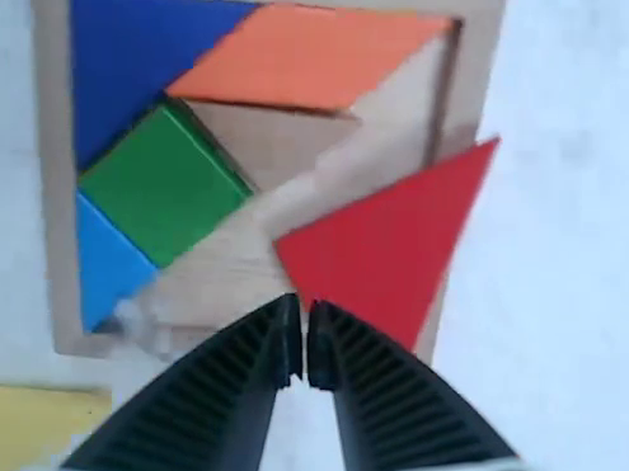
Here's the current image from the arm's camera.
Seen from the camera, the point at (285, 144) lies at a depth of 16.6cm.
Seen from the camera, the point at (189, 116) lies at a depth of 16.4cm.
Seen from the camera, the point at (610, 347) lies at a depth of 19.3cm.
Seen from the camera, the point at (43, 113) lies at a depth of 16.9cm.
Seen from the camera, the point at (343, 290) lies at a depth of 18.3cm.
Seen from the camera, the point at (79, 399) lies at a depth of 20.5cm.
